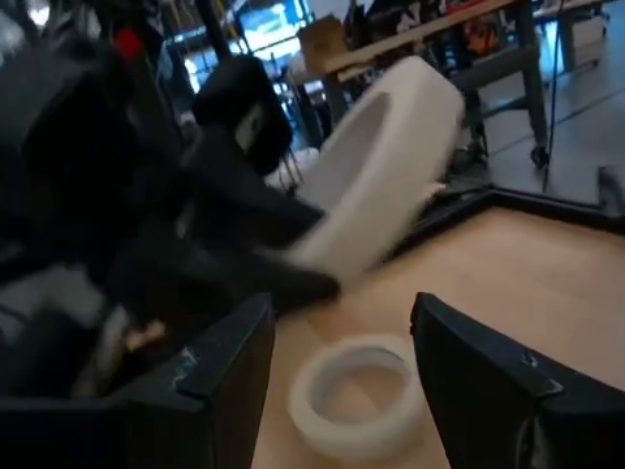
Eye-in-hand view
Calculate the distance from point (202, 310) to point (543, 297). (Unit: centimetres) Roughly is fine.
33 cm
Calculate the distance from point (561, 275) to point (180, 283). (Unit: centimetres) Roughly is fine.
37 cm
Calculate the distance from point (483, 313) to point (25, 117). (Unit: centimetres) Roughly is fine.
37 cm
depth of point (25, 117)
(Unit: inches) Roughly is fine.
6 in
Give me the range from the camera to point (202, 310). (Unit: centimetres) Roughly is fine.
16 cm
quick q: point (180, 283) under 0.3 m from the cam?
yes
